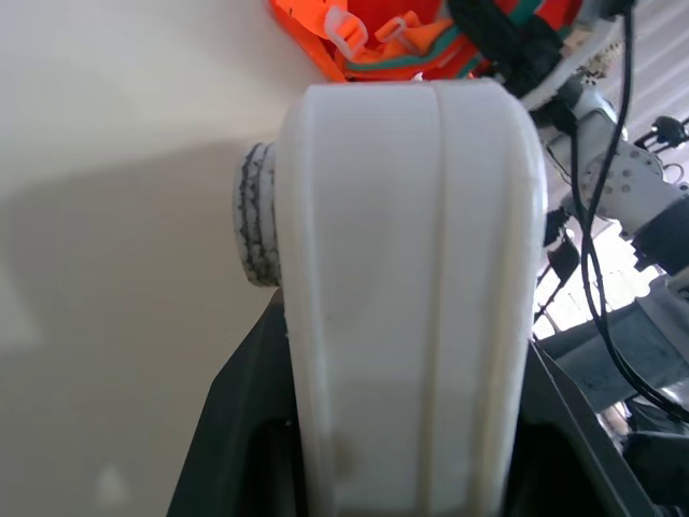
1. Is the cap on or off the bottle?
The cap is on the bottle.
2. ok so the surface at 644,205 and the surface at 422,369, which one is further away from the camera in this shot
surface at 644,205
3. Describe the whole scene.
A white plastic bottle with a ridged cap is close to the camera, with dark gripper parts around its lower end. A pale, smooth surface fills the left side, and an item with straps and buckles is at the top. On the right are robot arm parts and black cables.
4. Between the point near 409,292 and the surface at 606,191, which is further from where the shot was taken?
surface at 606,191
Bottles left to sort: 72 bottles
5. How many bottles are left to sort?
There are 72 bottles left to sort.
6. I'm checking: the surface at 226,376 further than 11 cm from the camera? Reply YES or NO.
NO
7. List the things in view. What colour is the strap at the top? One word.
Orange
